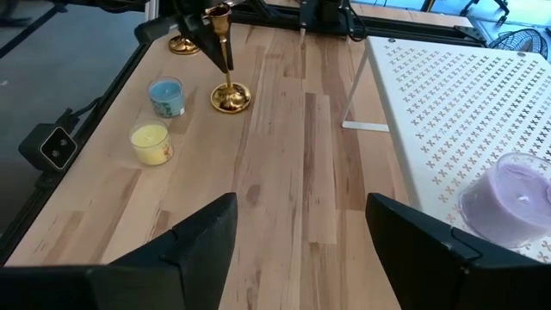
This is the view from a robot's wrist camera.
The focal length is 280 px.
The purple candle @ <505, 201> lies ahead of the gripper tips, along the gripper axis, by 5.6 centimeters.
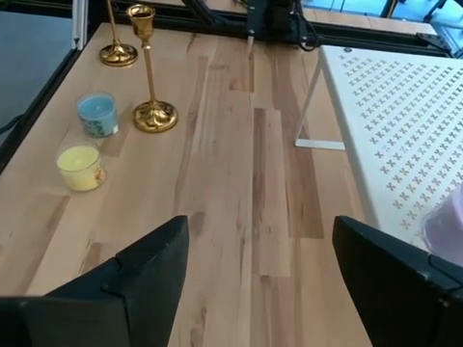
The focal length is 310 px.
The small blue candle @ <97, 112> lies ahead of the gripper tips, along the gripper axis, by 32.9 centimeters.
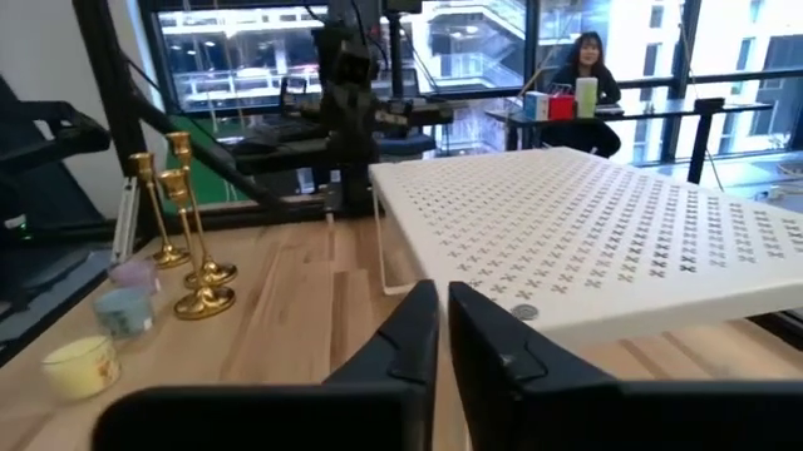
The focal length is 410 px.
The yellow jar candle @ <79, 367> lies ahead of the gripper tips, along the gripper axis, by 17.5 centimeters.
